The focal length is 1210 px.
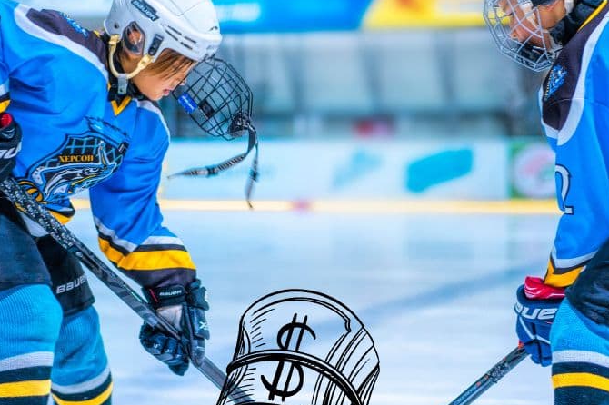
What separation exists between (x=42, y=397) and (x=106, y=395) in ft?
1.25

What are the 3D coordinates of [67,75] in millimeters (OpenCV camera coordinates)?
(-397, -213, 2079)

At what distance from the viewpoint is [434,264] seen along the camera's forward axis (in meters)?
5.97

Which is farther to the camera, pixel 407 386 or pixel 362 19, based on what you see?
pixel 362 19

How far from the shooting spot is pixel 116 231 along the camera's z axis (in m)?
2.31

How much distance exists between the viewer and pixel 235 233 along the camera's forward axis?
759cm

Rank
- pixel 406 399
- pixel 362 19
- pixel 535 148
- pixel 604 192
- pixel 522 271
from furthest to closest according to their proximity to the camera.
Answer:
pixel 362 19, pixel 535 148, pixel 522 271, pixel 406 399, pixel 604 192

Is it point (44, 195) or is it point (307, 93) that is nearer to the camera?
point (44, 195)

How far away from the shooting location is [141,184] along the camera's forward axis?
2.32 meters

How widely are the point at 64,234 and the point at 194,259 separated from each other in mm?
3952

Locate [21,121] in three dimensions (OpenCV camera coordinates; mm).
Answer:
(-483, -139, 2117)

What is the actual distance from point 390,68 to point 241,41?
66.0 inches

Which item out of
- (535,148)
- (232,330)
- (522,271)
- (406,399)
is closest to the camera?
(406,399)

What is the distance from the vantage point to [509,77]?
12.6 metres

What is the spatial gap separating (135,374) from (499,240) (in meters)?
4.09

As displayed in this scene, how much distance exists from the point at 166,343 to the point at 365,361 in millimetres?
1392

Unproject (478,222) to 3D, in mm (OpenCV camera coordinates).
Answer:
(1233, 144, 8549)

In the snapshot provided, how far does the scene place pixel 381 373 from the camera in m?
3.42

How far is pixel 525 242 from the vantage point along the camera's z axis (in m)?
7.06

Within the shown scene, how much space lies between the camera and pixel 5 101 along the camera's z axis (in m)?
1.98

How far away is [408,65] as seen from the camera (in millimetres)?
13237

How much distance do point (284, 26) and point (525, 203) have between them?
3873 mm

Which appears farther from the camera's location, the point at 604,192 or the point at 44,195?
the point at 44,195
